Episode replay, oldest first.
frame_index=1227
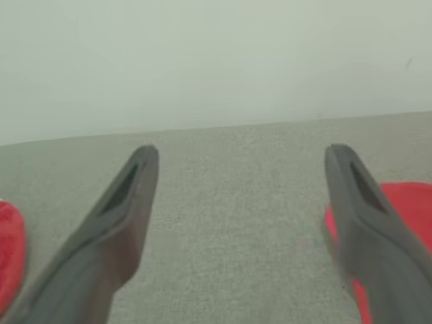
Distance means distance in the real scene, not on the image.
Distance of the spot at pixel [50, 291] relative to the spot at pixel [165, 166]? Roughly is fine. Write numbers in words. Thirty centimetres.
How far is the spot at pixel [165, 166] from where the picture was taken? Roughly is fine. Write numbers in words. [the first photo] Thirty-seven centimetres.
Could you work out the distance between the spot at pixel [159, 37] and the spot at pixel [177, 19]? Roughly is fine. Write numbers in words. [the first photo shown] Three centimetres.
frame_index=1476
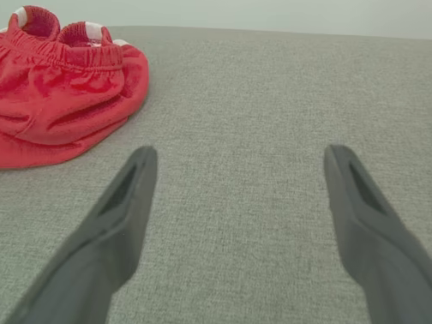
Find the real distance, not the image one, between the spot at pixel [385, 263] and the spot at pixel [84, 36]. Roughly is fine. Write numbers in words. Thirty-three centimetres.
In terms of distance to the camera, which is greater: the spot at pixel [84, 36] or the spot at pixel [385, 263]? The spot at pixel [84, 36].
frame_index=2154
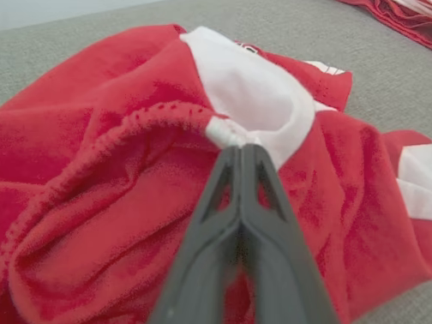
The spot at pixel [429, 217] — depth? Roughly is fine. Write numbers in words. Sixteen centimetres.
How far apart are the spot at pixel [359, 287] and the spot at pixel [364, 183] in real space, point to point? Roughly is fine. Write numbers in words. Four centimetres.
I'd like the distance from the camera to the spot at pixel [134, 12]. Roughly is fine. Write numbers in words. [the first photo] Fifty-three centimetres.
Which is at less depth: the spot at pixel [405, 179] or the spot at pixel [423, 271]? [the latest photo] The spot at pixel [423, 271].
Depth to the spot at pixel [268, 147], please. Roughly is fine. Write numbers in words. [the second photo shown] Twenty-eight centimetres.
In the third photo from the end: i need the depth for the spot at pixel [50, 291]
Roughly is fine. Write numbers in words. Seven centimetres.
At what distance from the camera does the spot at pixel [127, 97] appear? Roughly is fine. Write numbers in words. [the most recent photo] Fifteen centimetres.
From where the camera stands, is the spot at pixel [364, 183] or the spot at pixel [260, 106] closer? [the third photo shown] The spot at pixel [260, 106].
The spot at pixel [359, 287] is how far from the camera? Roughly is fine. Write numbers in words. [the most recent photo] Fifteen centimetres.
